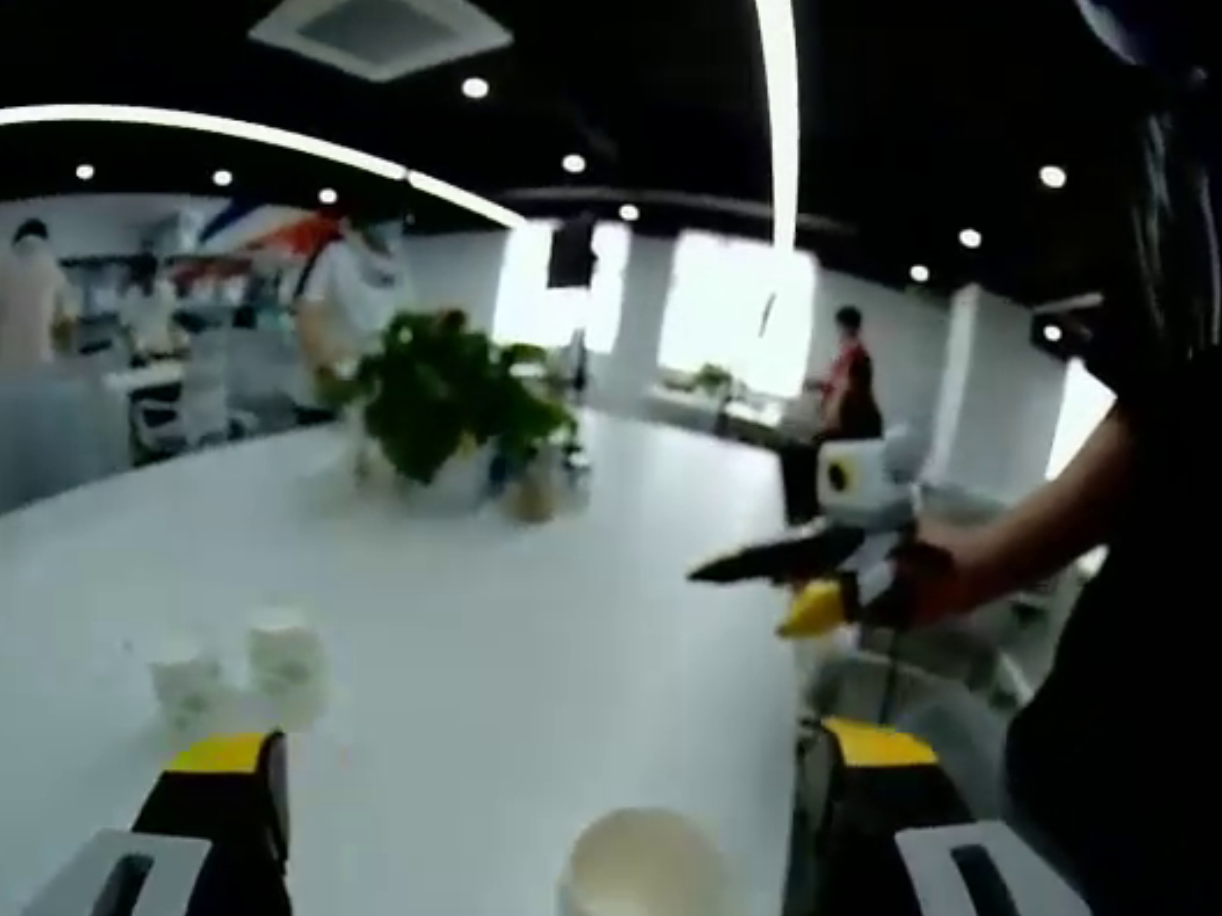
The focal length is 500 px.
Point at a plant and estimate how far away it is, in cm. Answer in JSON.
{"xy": [444, 393], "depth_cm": 65.4}
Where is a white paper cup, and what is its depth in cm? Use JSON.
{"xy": [643, 875], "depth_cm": 17.0}
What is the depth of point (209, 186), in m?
3.265
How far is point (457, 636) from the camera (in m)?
0.484
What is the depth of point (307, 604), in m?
0.489
